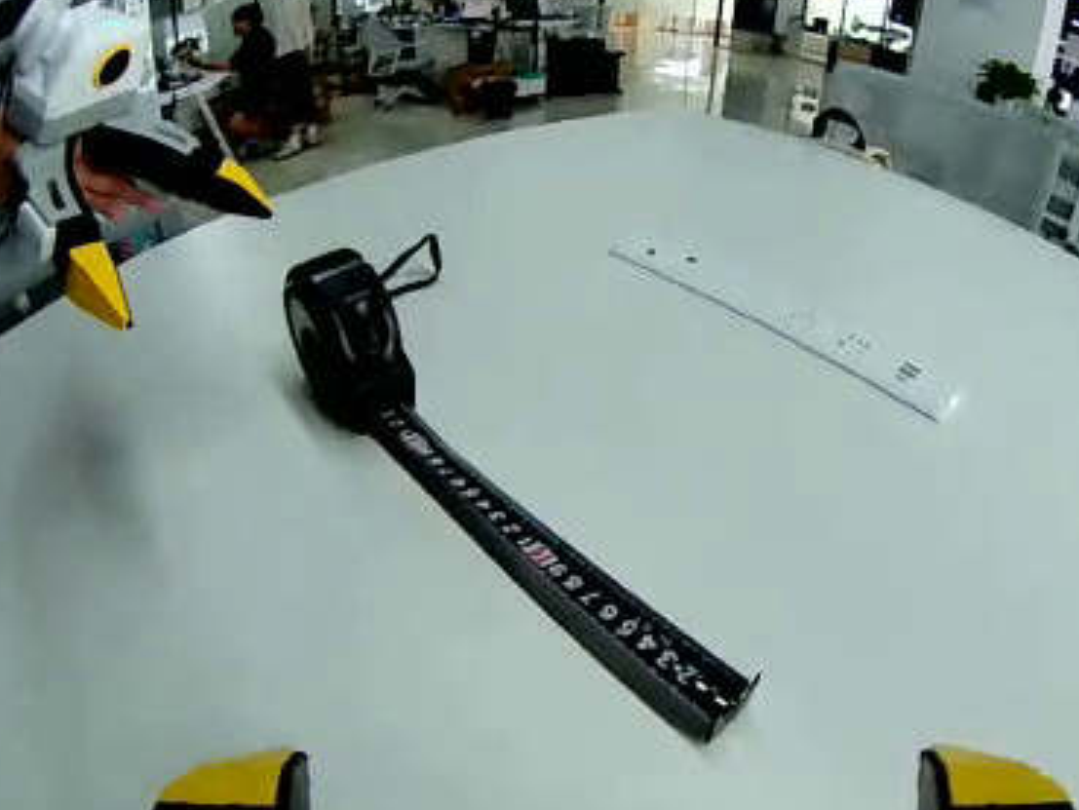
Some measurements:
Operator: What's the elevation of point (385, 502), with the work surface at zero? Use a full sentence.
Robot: Relative to the work surface, the height of point (385, 502) is 0.0 cm.
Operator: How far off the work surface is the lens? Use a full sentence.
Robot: The lens's height over the work surface is 21.3 cm.
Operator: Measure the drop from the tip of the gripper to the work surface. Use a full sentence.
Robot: To bring its tips level with the work surface, the hand must descend 8.2 cm.
